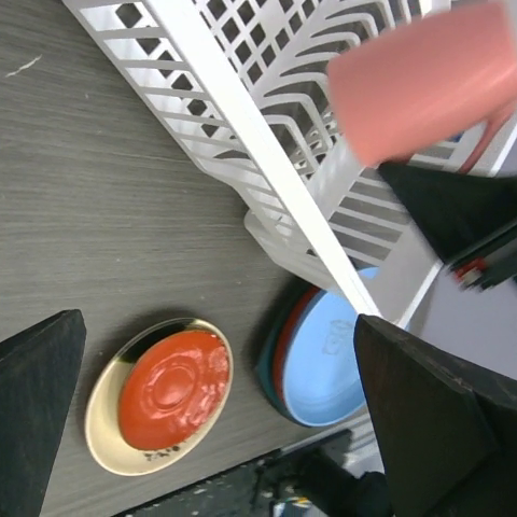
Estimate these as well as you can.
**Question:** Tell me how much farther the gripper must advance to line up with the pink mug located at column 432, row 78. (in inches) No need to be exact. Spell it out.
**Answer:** seven inches

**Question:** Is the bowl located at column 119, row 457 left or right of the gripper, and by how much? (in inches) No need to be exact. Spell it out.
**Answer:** left three inches

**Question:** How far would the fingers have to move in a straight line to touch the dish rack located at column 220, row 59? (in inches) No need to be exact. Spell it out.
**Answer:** five inches

